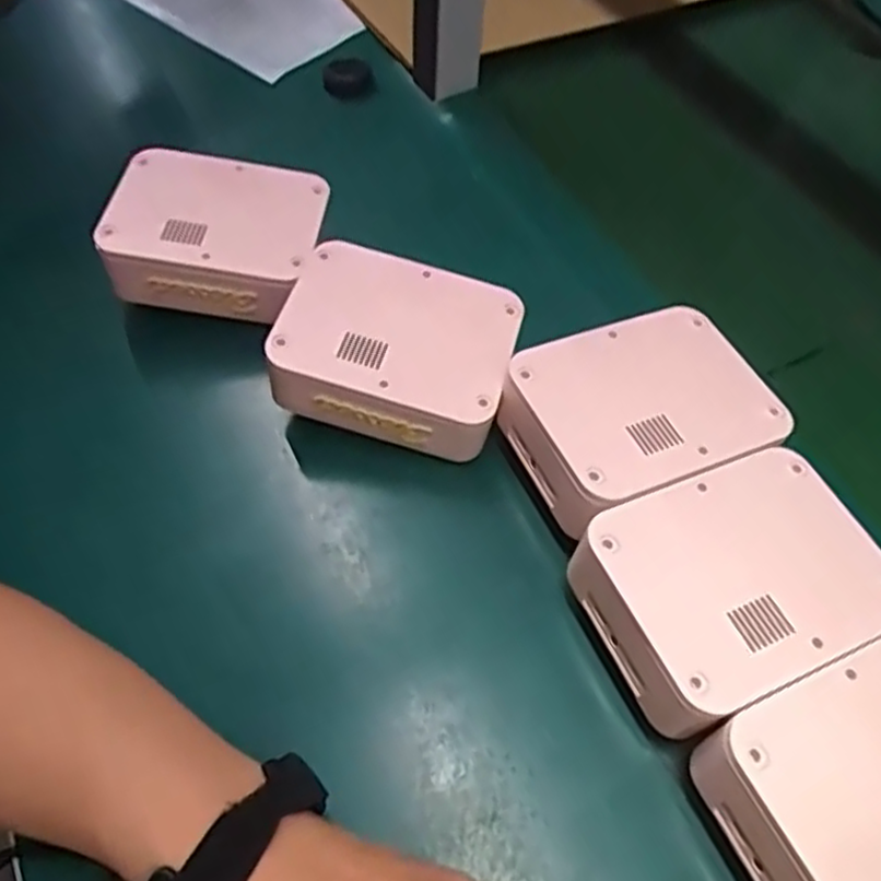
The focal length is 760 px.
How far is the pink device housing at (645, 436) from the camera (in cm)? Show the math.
Edge pixels: (518, 459), (739, 352)
Actual span ≈ 12.9 cm
Apparent span = √((739 - 518)² + (459 - 352)²) = 246 px
Distance = focal length × actual span / apparent span = 760 × 12.9 / 246 = 39.9 cm
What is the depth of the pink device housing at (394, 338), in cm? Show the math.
Edge pixels: (278, 315), (504, 382)
Actual span ≈ 13.6 cm
Apparent span = √((504 - 278)² + (382 - 315)²) = 236 px
Distance = focal length × actual span / apparent span = 760 × 13.6 / 236 = 43.8 cm
